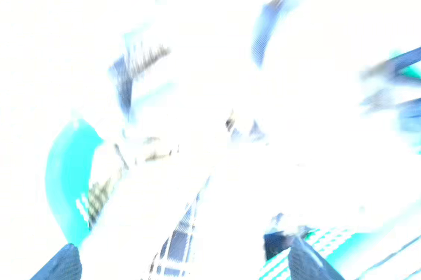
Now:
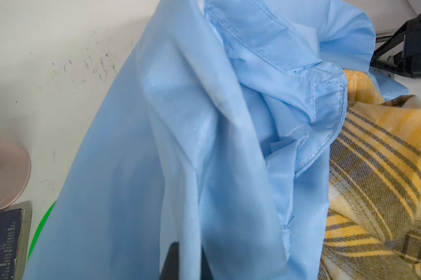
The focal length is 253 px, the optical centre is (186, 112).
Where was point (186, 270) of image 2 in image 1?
moved
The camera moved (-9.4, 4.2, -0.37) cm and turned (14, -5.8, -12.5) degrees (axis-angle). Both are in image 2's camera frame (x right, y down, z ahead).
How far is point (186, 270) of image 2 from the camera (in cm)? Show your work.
Same point in image 1: it moved, so can't triangulate
Depth ≈ 7.4 cm
